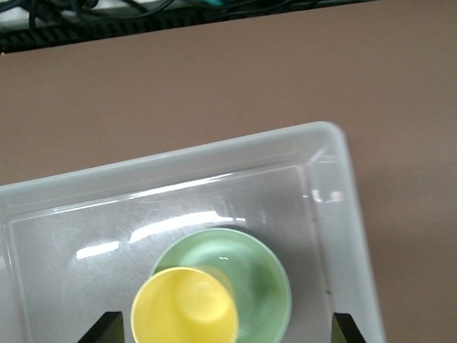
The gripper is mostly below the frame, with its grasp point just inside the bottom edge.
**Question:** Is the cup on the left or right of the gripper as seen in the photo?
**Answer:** Left.

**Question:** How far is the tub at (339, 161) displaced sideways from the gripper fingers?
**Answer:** Right: 2.8 inches.

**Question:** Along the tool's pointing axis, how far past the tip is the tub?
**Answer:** 3.5 inches.

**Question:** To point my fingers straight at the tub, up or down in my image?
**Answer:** Up.

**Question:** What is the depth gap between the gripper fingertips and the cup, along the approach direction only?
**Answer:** 5.8 inches.

